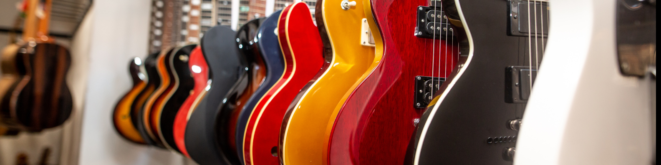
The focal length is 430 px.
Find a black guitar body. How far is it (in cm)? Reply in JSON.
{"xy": [178, 91], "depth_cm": 195.8}
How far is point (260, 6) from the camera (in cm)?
191.5
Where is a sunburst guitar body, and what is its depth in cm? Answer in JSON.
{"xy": [155, 97], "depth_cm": 207.7}
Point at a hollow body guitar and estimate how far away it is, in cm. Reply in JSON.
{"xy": [192, 98], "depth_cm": 183.7}
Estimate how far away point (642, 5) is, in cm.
86.1
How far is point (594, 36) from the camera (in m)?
0.821
